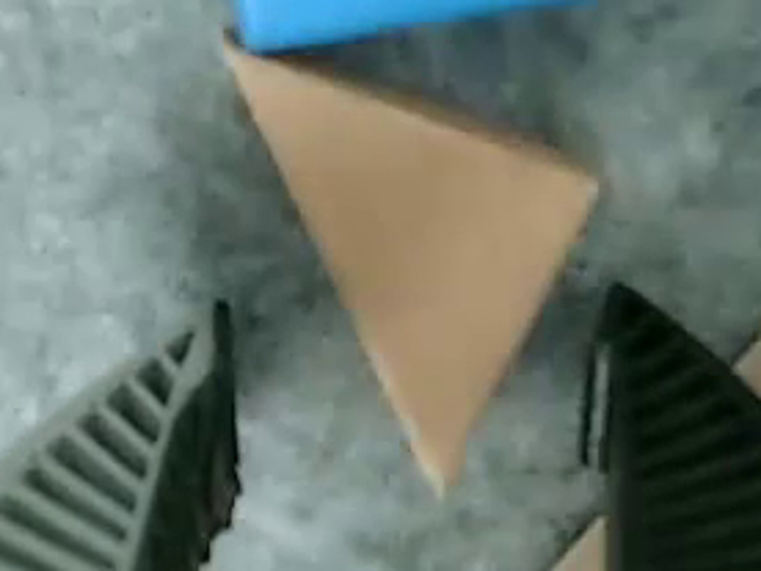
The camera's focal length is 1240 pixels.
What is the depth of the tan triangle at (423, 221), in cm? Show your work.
Physical size ~ 2.2 cm
Edges: (326, 268), (562, 155)
Size in the image = sqrt((562 - 326)**2 + (268 - 155)**2) = 262 px
Distance = focal length * physical size / size in the image = 1240 * 2.2 / 262 = 10.4 cm
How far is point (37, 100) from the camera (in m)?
0.108
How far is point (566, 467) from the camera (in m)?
0.126
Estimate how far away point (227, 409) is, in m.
0.113
